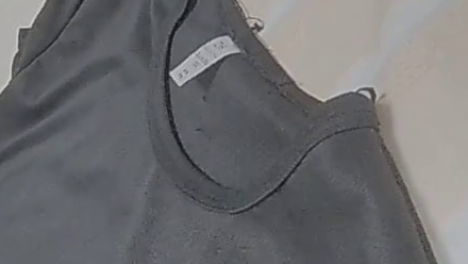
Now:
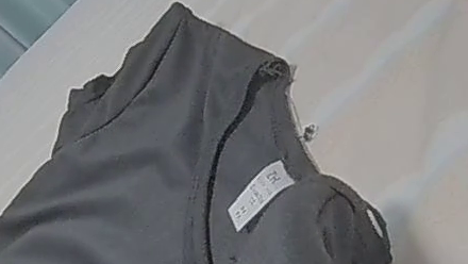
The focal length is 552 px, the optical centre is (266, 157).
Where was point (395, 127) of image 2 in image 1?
[347, 14]
